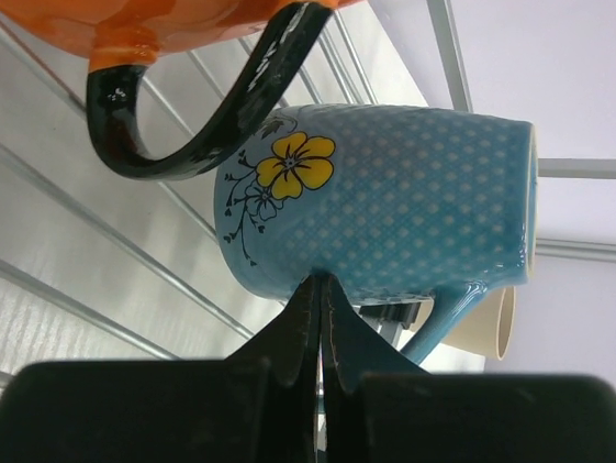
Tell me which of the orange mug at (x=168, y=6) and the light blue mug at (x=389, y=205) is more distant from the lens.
The light blue mug
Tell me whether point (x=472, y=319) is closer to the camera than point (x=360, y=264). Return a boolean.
False
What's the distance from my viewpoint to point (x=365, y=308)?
242 millimeters
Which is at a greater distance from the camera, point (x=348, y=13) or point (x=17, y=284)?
Point (x=348, y=13)
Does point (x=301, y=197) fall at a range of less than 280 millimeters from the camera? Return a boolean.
True
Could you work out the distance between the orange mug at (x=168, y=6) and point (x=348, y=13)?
264 millimeters
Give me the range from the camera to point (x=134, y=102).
115 millimeters
